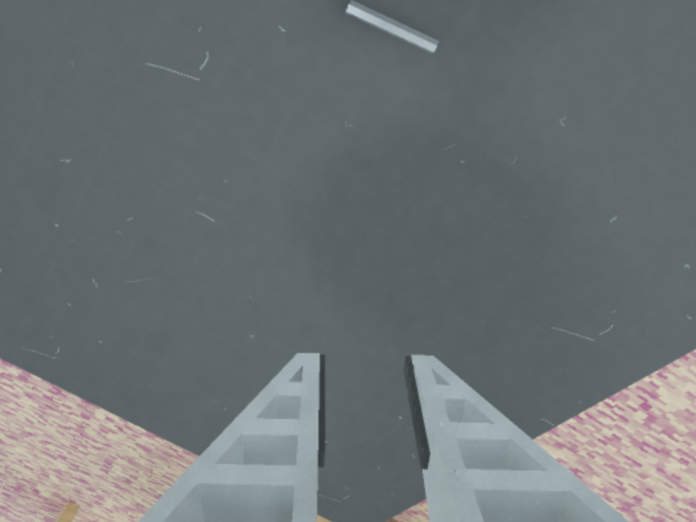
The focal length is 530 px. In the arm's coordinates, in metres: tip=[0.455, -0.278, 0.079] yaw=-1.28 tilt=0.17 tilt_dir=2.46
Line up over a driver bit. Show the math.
Driver bit: pixel (392, 26)
Where the gripper would land: (387, 151)
Gap right in the image ~ -0.002 m
Gap up in the image ~ 0.048 m
Image right, in the arm's axes = (cos(yaw), sin(yaw)) = (cos(-1.28), sin(-1.28)) = (0.287, -0.958)
Image up, in the arm's axes = (-sin(yaw), cos(yaw)) = (0.958, 0.287)
Move = gap right * image right + gap up * image up = -0.002 * (0.287, -0.958) + 0.048 * (0.958, 0.287) = (0.045, 0.016) m
Target = tip + move = (0.455, -0.278) + (0.045, 0.016) = (0.500, -0.262) m
Distance to move = sqrt(0.045**2 + 0.016**2) = 0.048 m
Lined up to begin with (within 0.02 m)? 0.048 >= 0.02, so no
